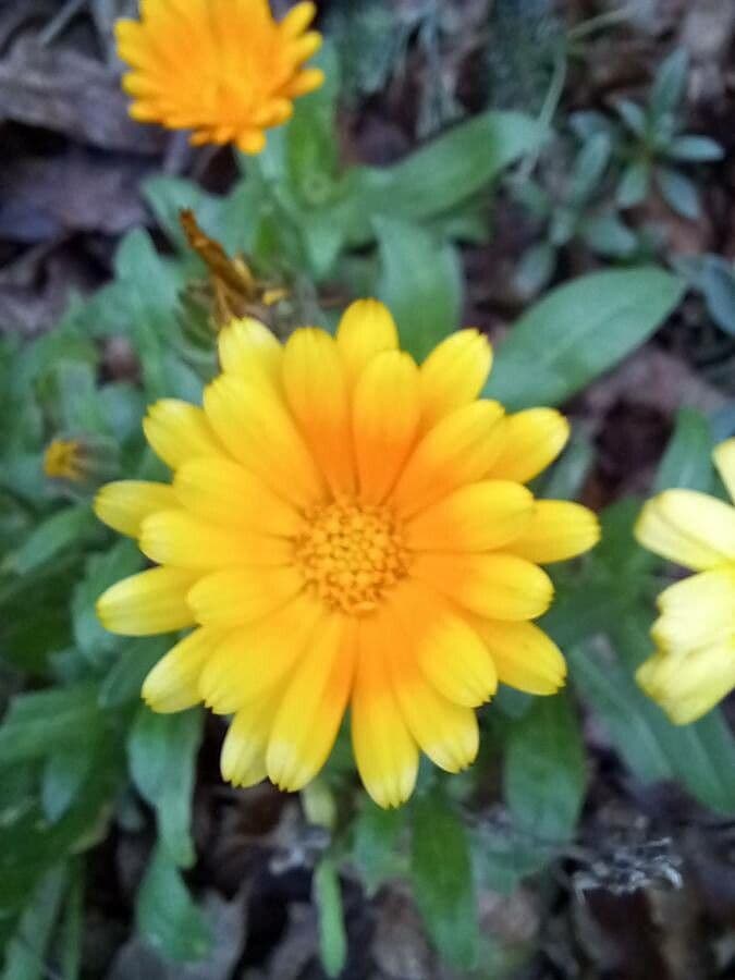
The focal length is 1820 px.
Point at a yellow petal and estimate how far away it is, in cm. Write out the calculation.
Position in the image: (379, 723)
Edge pixels: (364, 619), (392, 806)
Size in pixels = √((392 - 364)² + (806 - 619)²) = 189 px
Physical size ≈ 2.1 cm
Depth = focal length · physical size / size in pixels = 1820 · 2.1 / 189 = 20.2 cm
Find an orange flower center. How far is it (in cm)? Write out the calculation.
Position in the image: (352, 554)
Edge pixels: (333, 501), (371, 611)
Size in pixels = √((371 - 333)² + (611 - 501)²) = 116 px
Physical size ≈ 1.4 cm
Depth = focal length · physical size / size in pixels = 1820 · 1.4 / 116 = 22.0 cm
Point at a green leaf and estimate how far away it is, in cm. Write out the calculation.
Position in the image: (580, 334)
Edge pixels: (487, 395), (672, 276)
Size in pixels = √((672 - 487)² + (395 - 276)²) = 220 px
Physical size ≈ 3.2 cm
Depth = focal length · physical size / size in pixels = 1820 · 3.2 / 220 = 26.5 cm
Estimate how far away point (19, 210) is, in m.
0.341
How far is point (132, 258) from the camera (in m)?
0.274
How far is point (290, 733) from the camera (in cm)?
20.3
